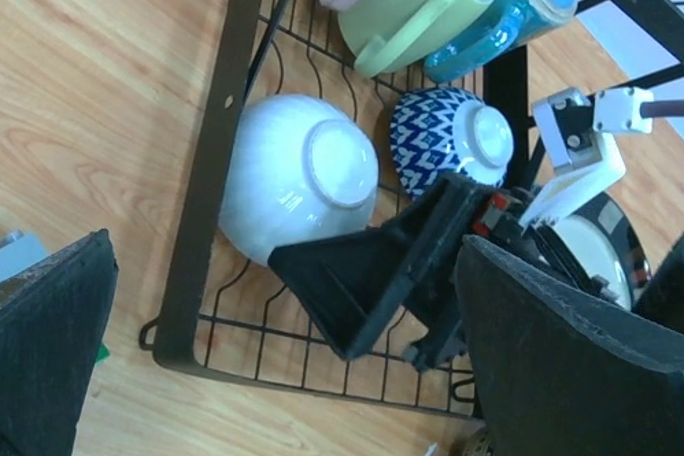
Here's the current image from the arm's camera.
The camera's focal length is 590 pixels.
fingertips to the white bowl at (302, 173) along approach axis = 0.137 meters.
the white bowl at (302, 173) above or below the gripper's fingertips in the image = Above.
